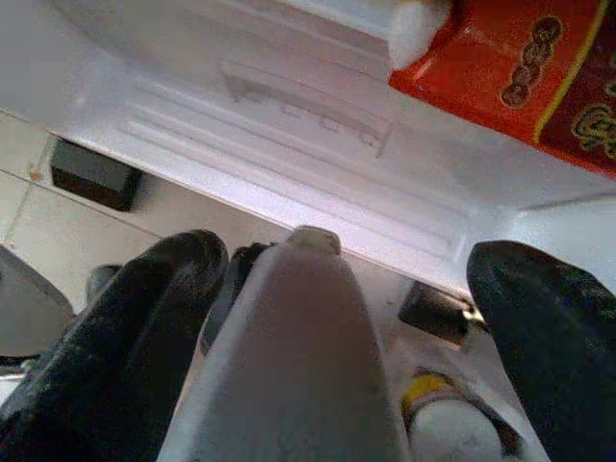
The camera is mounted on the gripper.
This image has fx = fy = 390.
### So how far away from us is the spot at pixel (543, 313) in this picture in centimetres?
About 7.2 centimeters.

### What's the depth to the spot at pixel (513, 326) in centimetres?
It's 8.2 centimeters away.

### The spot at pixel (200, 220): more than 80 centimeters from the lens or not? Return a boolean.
False

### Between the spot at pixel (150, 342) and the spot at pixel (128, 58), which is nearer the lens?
It's the spot at pixel (150, 342).

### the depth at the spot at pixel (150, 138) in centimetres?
Around 43.6 centimeters.

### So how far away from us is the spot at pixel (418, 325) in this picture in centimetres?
I'd estimate 52.3 centimeters.

